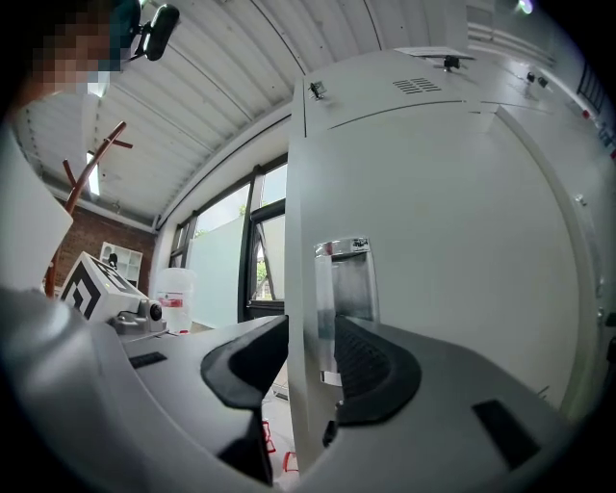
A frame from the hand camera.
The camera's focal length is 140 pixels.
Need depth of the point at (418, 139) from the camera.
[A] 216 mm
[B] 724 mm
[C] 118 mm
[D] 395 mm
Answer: [C]
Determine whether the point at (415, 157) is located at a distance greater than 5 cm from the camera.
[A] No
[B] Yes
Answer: [B]
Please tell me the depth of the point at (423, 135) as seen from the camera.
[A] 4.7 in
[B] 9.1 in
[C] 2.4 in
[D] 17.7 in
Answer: [A]
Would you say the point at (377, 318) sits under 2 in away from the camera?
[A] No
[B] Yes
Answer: [A]
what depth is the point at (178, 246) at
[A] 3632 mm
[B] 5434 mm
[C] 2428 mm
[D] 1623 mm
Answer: [C]
